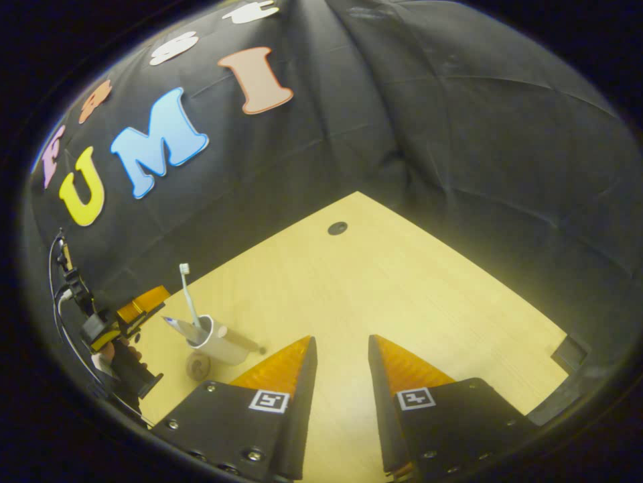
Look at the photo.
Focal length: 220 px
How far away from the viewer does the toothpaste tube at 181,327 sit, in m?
Looks like 0.26 m.
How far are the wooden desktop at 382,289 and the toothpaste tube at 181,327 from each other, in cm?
I get 35 cm.
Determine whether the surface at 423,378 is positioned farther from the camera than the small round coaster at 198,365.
nope
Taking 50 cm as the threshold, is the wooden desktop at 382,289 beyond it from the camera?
nope
